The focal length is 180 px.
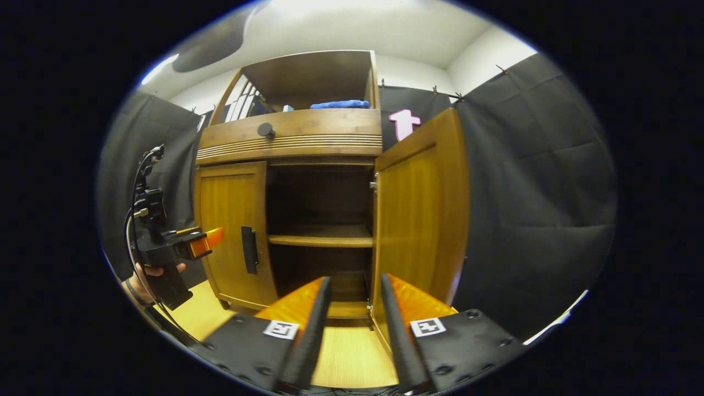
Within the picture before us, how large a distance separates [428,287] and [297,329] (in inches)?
6.11

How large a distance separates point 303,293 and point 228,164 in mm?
443

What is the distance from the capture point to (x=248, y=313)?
0.428 meters

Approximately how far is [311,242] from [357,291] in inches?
14.45

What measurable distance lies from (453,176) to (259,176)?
40.6 cm

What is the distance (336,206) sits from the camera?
0.767m

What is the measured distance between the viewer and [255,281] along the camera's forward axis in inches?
15.25

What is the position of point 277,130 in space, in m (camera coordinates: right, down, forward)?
(-0.185, -0.200, 0.369)

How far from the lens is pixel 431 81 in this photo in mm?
943

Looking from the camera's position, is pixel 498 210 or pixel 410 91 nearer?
pixel 498 210

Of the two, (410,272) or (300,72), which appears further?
(300,72)

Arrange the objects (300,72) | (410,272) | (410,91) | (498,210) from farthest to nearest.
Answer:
1. (410,91)
2. (498,210)
3. (300,72)
4. (410,272)

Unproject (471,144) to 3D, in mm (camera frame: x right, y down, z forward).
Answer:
(702, -386, 820)

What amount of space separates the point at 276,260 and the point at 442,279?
0.443m

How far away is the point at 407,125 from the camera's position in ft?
2.848

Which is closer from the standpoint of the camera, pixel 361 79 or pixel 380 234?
pixel 380 234

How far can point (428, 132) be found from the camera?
161 mm

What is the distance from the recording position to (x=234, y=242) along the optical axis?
383 mm

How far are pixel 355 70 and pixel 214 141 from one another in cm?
55.6

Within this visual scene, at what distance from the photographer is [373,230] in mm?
411

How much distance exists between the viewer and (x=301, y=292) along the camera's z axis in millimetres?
112

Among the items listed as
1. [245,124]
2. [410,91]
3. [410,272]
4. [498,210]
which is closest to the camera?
[410,272]

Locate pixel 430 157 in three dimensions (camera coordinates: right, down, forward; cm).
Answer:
(8.1, -5.4, 16.6)
